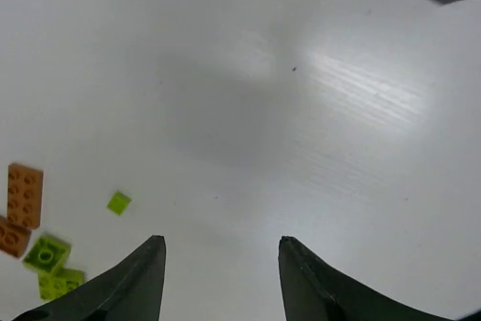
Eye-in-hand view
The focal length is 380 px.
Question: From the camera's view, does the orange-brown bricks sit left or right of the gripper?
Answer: left

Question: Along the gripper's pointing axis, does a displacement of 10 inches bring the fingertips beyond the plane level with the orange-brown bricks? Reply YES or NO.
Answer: YES

